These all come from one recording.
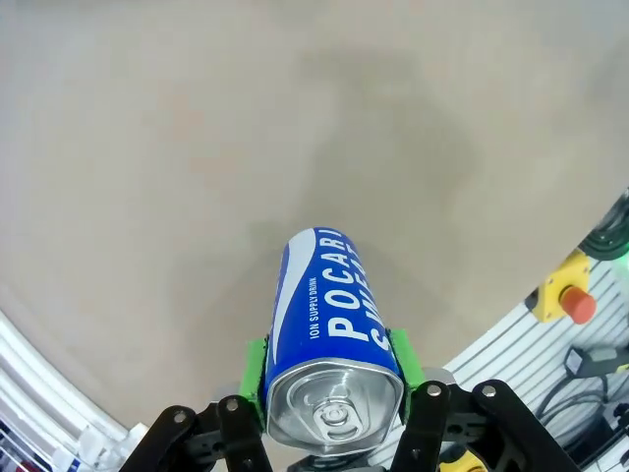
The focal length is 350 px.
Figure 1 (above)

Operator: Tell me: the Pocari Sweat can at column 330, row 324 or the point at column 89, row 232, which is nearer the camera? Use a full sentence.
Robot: Out of the Pocari Sweat can at column 330, row 324 and the point at column 89, row 232, closest to the camera is the Pocari Sweat can at column 330, row 324.
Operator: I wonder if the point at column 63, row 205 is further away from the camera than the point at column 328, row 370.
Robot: Yes
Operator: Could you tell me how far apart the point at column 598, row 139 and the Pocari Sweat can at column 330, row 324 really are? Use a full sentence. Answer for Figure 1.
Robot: In the real scene, the point at column 598, row 139 and the Pocari Sweat can at column 330, row 324 are separated by 29.1 cm, point to point.
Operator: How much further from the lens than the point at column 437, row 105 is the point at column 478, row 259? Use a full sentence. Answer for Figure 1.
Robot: With the point at column 437, row 105 set to zero depth, the point at column 478, row 259 sits at 4.0 cm.
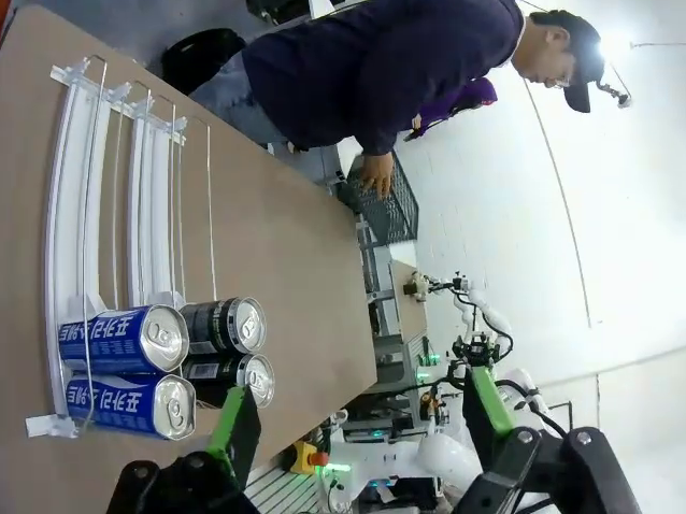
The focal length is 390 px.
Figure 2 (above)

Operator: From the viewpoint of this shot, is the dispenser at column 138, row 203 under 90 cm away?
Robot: Yes
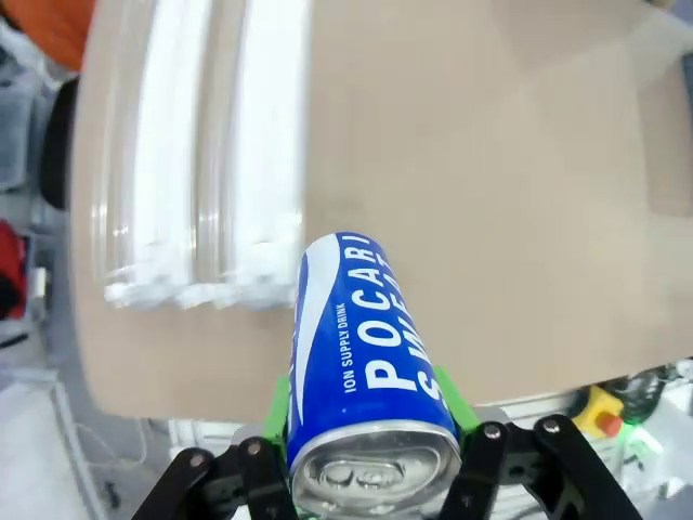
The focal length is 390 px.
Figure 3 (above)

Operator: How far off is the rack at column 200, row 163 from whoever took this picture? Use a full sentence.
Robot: The rack at column 200, row 163 has a depth from the camera of 37.7 cm.
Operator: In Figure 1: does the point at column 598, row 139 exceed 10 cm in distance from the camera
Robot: Yes
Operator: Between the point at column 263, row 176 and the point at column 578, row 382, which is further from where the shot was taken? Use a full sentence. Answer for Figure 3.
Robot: Between the point at column 263, row 176 and the point at column 578, row 382, the one that lies farther from the camera is the point at column 578, row 382.
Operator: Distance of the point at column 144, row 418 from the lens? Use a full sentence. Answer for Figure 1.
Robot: The point at column 144, row 418 lies at roughly 33.5 cm from the camera.
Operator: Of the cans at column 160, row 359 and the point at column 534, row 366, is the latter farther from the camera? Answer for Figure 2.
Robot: Yes
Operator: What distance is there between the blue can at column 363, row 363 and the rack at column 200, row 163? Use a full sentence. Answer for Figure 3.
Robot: In the real scene, the blue can at column 363, row 363 and the rack at column 200, row 163 are separated by 34.4 cm, point to point.
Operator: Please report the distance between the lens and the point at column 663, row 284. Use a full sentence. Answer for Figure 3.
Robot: The point at column 663, row 284 has a depth from the camera of 44.4 cm.
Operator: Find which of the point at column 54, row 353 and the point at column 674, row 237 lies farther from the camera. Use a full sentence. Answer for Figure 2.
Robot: Given the point at column 54, row 353 and the point at column 674, row 237, the farther one from the lens is the point at column 674, row 237.
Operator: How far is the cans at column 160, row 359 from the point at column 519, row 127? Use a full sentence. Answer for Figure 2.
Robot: The cans at column 160, row 359 and the point at column 519, row 127 are 620.6 cm apart.
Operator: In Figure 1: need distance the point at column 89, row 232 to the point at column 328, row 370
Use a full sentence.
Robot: The vector from the point at column 89, row 232 to the point at column 328, row 370 has a length of 26.2 cm.
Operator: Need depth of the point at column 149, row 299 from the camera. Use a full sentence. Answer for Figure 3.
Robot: The point at column 149, row 299 lies at roughly 38.2 cm from the camera.
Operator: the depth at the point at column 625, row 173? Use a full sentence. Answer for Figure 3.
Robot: The point at column 625, row 173 is at a depth of 41.8 cm.
